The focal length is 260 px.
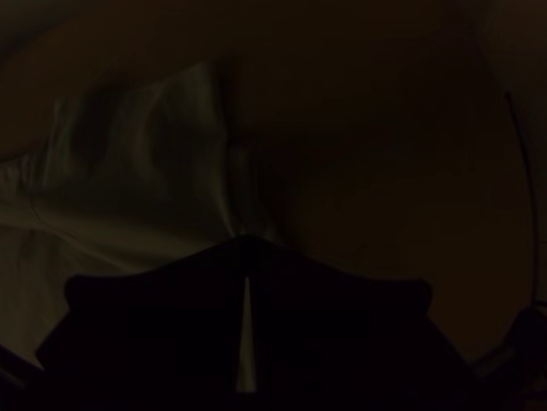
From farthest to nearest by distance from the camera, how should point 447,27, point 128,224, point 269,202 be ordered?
point 447,27 → point 269,202 → point 128,224

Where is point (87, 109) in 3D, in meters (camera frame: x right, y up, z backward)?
(-0.137, 0.068, -0.148)

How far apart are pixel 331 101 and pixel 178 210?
0.137 m

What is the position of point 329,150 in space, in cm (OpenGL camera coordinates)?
(4.1, 3.9, -18.3)

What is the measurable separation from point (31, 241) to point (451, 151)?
36.1 cm

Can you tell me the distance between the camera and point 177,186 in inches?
5.74

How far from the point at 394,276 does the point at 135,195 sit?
0.188 m

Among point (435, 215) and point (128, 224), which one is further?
point (435, 215)

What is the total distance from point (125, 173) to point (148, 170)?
1.7 cm

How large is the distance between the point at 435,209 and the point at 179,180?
7.49 inches

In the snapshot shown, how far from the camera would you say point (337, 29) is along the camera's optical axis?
0.193 metres

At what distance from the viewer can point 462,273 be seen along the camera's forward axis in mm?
178

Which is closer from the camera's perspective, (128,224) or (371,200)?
(128,224)

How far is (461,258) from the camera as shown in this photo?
179 millimetres

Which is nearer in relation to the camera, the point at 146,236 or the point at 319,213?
the point at 146,236

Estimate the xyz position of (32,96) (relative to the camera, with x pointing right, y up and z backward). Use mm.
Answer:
(-279, 118, -185)

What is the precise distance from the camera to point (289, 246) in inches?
7.02

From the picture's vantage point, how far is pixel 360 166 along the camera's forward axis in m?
0.183

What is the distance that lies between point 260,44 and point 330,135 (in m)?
0.099

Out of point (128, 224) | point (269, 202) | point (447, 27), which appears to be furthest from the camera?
point (447, 27)

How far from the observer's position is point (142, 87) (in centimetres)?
17.0

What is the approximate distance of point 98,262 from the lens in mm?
146

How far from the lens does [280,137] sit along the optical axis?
0.602 ft
